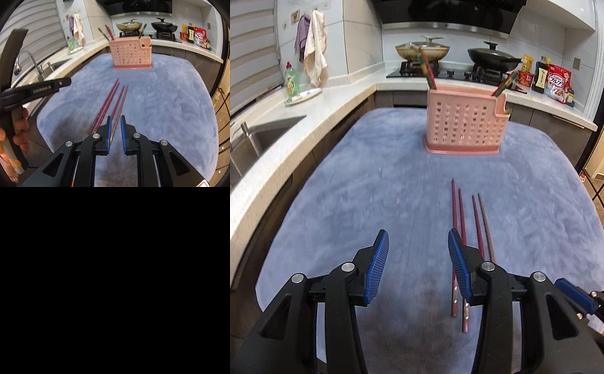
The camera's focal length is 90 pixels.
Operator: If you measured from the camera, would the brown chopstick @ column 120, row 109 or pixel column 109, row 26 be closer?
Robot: The brown chopstick @ column 120, row 109.
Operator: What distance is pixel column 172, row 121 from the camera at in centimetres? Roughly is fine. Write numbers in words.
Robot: Nineteen centimetres.
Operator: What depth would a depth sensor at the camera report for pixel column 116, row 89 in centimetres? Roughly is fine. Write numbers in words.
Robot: Thirty-one centimetres.
